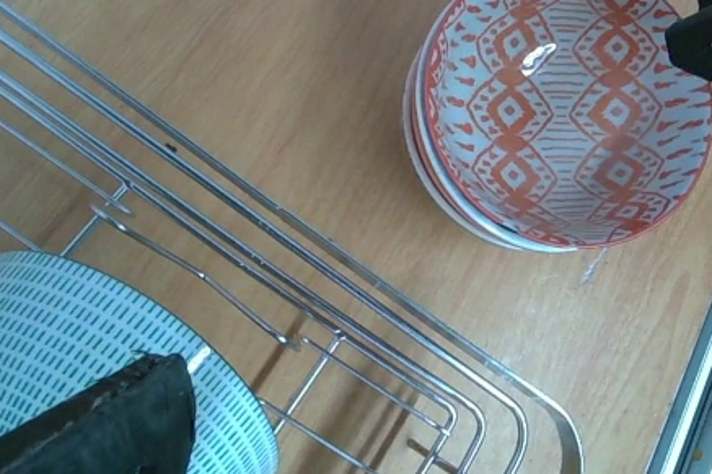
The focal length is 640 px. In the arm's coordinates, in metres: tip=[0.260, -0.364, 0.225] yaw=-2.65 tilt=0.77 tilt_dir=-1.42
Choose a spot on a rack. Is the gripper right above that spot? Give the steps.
Rack: at (101, 184)
Spot straight below the gripper: (316, 353)
Gap right in the image ≈ -0.099 m
Gap up in the image ≈ 0.071 m
Image right, in the arm's axes = (cos(yaw), sin(yaw)) = (cos(-2.65), sin(-2.65)) = (-0.882, -0.472)
Image up, in the arm's axes = (-sin(yaw), cos(yaw)) = (0.472, -0.882)
Move = gap right * image right + gap up * image up = -0.099 * (-0.882, -0.472) + 0.071 * (0.472, -0.882) = (0.121, -0.016) m
Target = tip + move = (0.260, -0.364) + (0.121, -0.016) = (0.381, -0.380) m
Distance to move = sqrt(0.121^2 + (-0.016)^2) = 0.122 m
Lined up (within 0.02 m)? 0.122 >= 0.02, so no
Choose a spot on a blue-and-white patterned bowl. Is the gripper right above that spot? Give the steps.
Blue-and-white patterned bowl: at (39, 326)
Spot straight below the gripper: (316, 353)
Gap right in the image ≈ -0.083 m
Gap up in the image ≈ 0.009 m
Image right, in the arm's axes = (cos(yaw), sin(yaw)) = (cos(-2.65), sin(-2.65)) = (-0.882, -0.472)
Image up, in the arm's axes = (-sin(yaw), cos(yaw)) = (0.472, -0.882)
Move = gap right * image right + gap up * image up = -0.083 * (-0.882, -0.472) + 0.009 * (0.472, -0.882) = (0.077, 0.031) m
Target = tip + move = (0.260, -0.364) + (0.077, 0.031) = (0.337, -0.333) m
Distance to move = sqrt(0.077^2 + 0.031^2) = 0.083 m
Lined up (within 0.02 m)? 0.083 >= 0.02, so no
